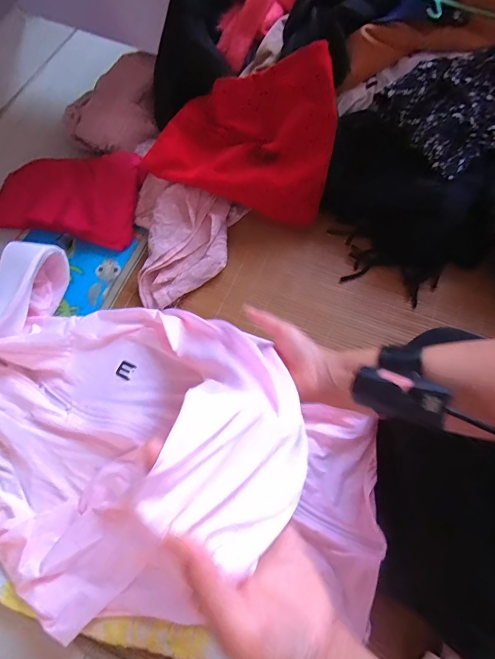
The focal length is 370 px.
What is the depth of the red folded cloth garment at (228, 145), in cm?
54.6
